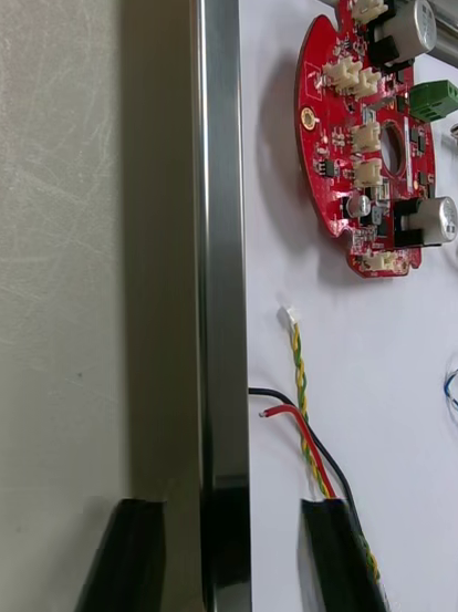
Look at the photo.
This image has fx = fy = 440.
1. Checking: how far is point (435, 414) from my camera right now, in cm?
About 19.3 cm
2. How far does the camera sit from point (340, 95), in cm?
About 13.5 cm
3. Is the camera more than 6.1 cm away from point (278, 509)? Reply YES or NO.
YES
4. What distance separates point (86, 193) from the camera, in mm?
About 107 mm
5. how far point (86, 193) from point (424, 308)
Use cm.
About 14.5 cm
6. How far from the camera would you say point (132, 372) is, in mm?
About 114 mm
